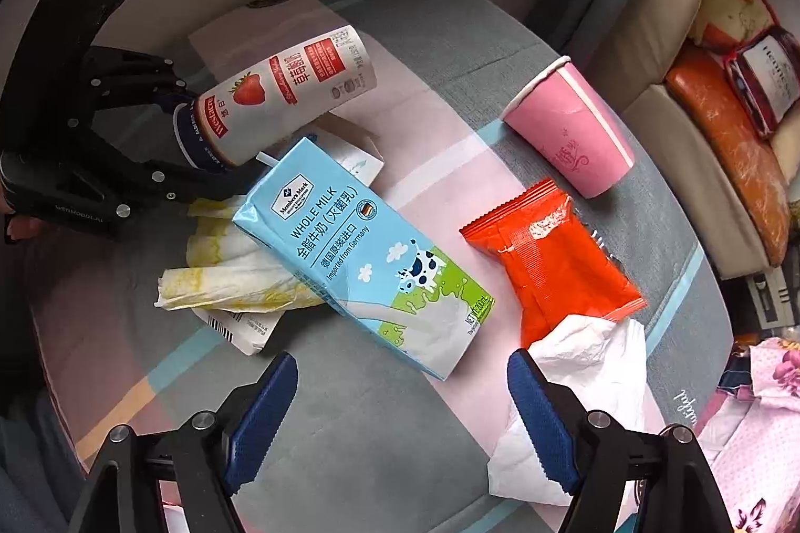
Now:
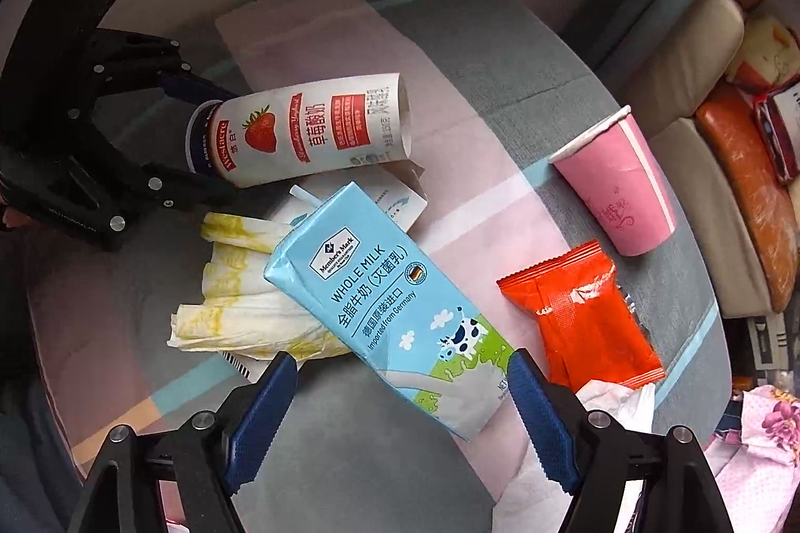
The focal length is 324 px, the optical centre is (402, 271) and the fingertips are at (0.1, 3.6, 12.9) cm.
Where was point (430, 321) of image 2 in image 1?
[386, 254]
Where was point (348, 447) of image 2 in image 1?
[328, 404]
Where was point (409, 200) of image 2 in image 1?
[367, 162]
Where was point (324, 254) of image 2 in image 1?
[283, 198]
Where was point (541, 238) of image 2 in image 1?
[500, 188]
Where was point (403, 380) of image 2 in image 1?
[364, 311]
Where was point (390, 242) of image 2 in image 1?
[340, 184]
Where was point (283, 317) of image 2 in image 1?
[257, 272]
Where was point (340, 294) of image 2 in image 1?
[298, 232]
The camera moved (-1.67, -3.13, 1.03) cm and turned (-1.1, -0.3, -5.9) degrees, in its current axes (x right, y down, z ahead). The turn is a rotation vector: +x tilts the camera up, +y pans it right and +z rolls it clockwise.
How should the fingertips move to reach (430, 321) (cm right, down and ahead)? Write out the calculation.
Match in image 1: (386, 254)
Lens distortion: small
Without the rotation = (386, 254) rotated by (1.1, 0.3, 5.9) degrees = (390, 246)
Parallax in y = 246 - 321 = -75 px
Pixels from centre = 246 - 271 = -25 px
Depth = (focal length · move down - pixels from centre · move ahead) / parallax = (324 · (-3.13) - (-25) · 1.03) / (-75) = (-1014.12 - (-25.75)) / (-75) = -988.37 / (-75) = 13.2 cm
Right of the camera = (x - centre x) · depth / focal length = (430 - 402) · 13.2 / 324 = 1.1 cm
Down from the camera = (y - centre y) · depth / focal length = (321 - 271) · 13.2 / 324 = 2.0 cm
From the fingertips = (right, down, depth) - fingertips = (1.1, 2.0, 13.2) - (0.1, 3.6, 12.9) = (1.0, -1.6, 0.3) cm
Between the fingers? maybe
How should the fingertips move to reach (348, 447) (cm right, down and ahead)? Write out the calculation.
Match in image 1: (328, 404)
Lens distortion: too large to triangulate
Depth ≈ 16.5 cm
Right of the camera ≈ -3.1 cm
Down from the camera ≈ 10.1 cm
From the fingertips = (right, down, depth) - fingertips = (-3.1, 10.1, 16.5) - (0.1, 3.6, 12.9) = (-3.2, 6.5, 3.6) cm
Between the fingers? no
